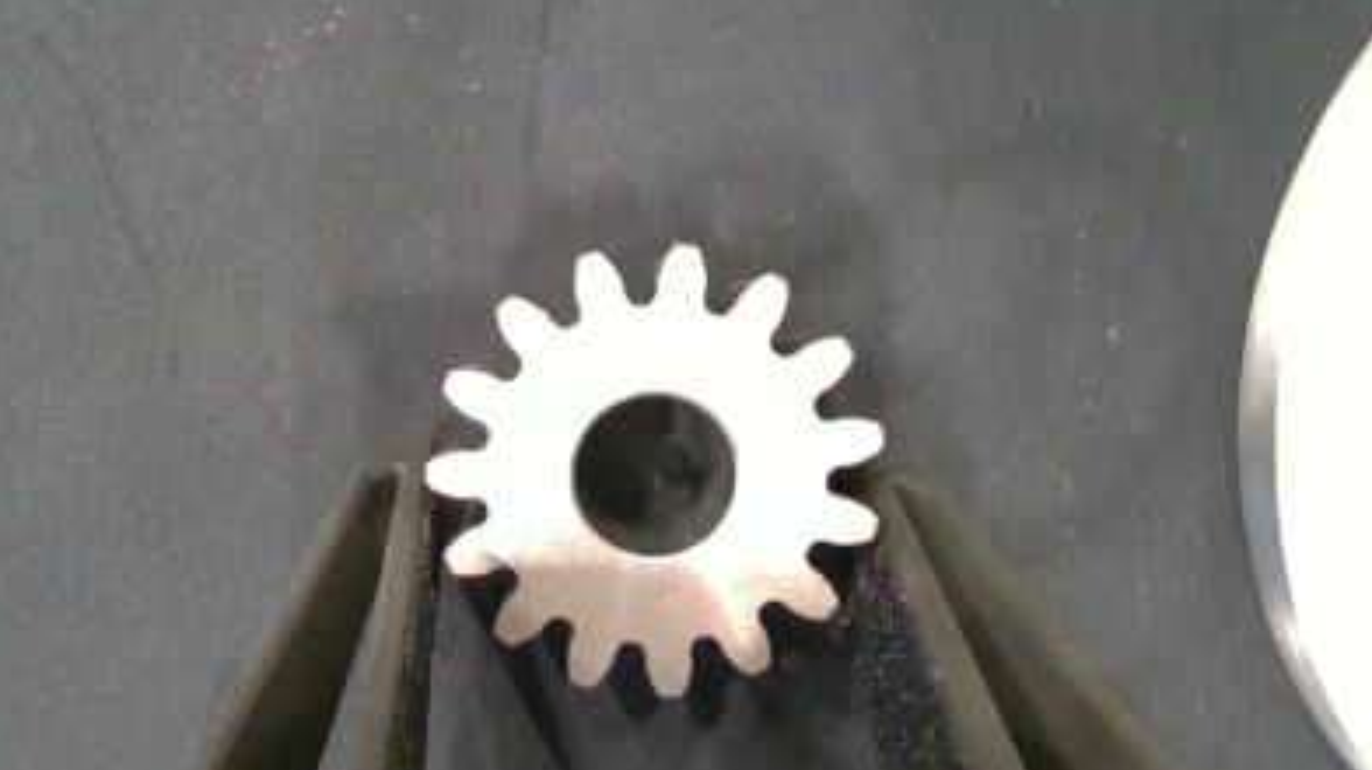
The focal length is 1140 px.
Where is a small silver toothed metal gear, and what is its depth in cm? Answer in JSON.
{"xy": [656, 348], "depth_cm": 11.0}
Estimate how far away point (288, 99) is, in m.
0.123
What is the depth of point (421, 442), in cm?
12.4
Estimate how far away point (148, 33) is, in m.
0.123
